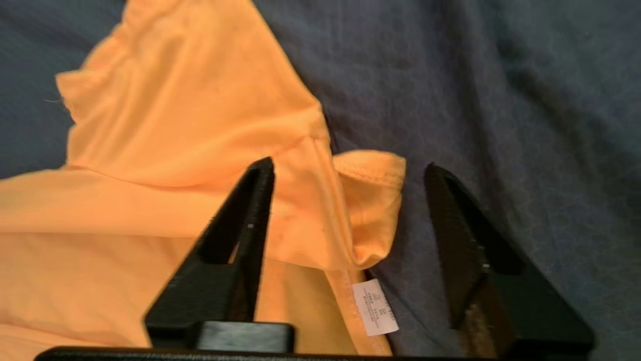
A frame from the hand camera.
the spot at pixel (52,165) vs the spot at pixel (598,315) farther - The spot at pixel (52,165)
sensor-to-spot at pixel (605,148) distance - 0.127 metres
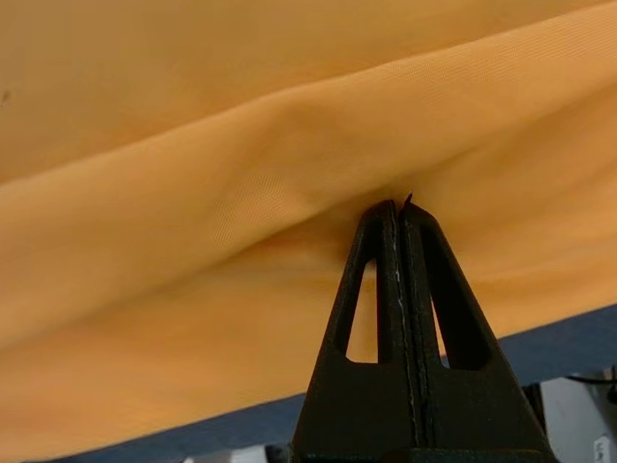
sensor-to-spot at pixel (196,347) distance - 0.151 metres
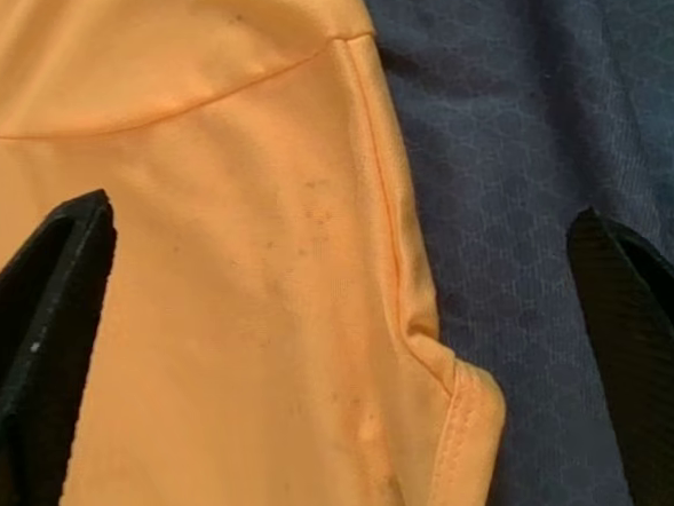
sensor-to-spot at pixel (164,117) distance - 0.233 metres
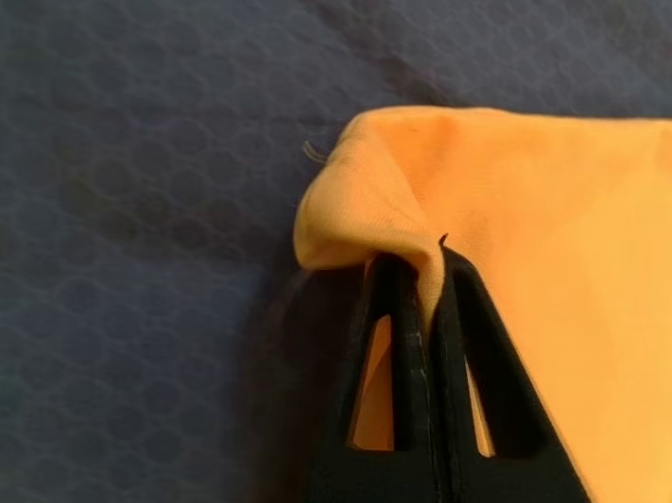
sensor-to-spot at pixel (407,270) distance - 0.114 metres
